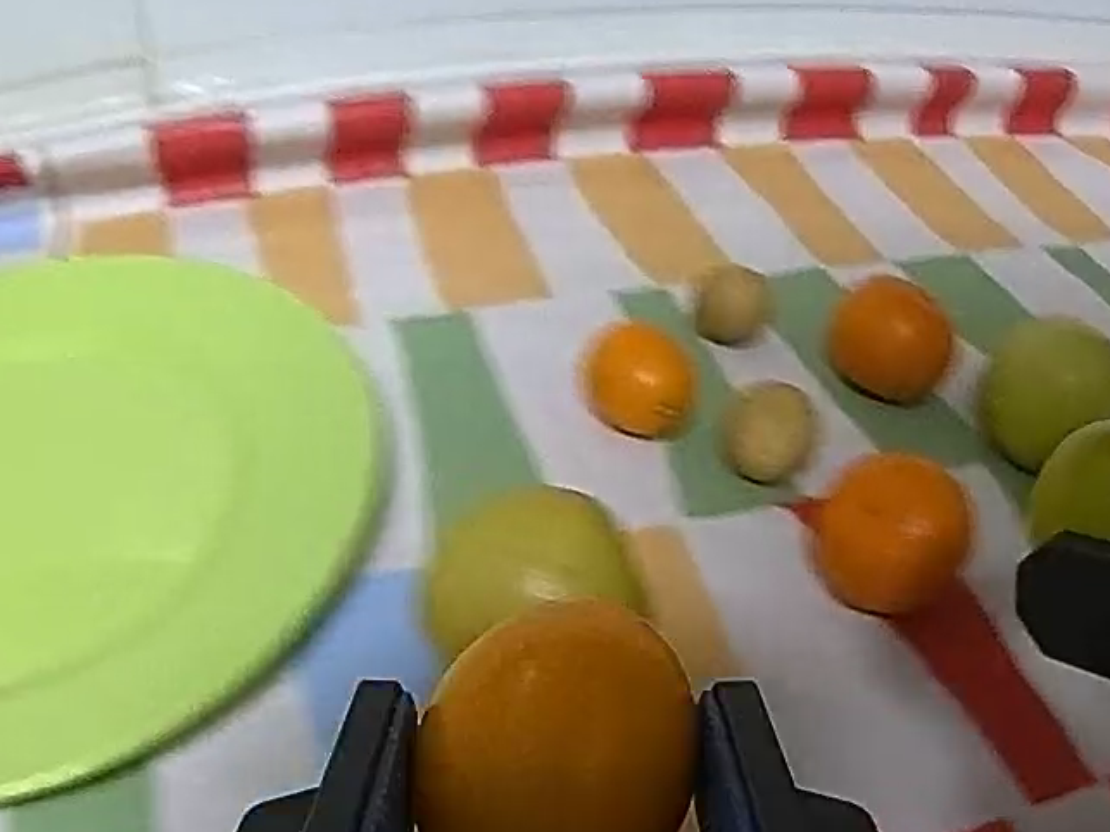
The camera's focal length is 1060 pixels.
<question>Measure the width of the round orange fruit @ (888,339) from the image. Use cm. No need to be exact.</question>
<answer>4 centimetres</answer>
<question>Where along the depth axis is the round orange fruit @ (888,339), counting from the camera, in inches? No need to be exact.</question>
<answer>12 inches</answer>
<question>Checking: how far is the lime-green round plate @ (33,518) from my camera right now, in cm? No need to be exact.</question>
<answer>27 centimetres</answer>
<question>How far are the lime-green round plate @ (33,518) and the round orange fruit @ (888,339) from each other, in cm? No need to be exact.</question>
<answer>26 centimetres</answer>
